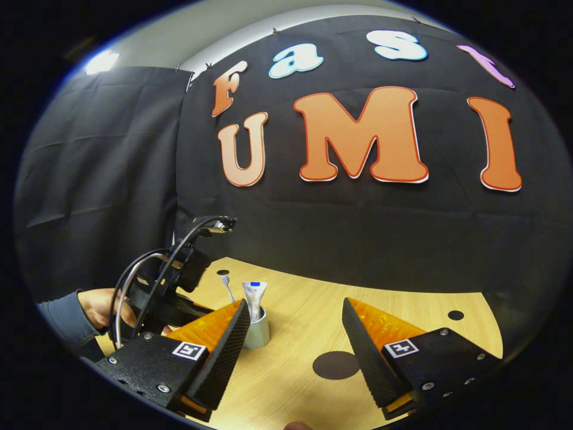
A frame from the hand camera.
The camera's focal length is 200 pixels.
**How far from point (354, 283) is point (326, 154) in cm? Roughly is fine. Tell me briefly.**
46 cm or so.

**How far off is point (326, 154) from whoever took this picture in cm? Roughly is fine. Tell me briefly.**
Its depth is about 52 cm.

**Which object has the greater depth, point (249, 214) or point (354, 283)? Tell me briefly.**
Point (249, 214) is the farther one.

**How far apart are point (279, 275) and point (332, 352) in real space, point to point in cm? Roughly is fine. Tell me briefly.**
~41 cm

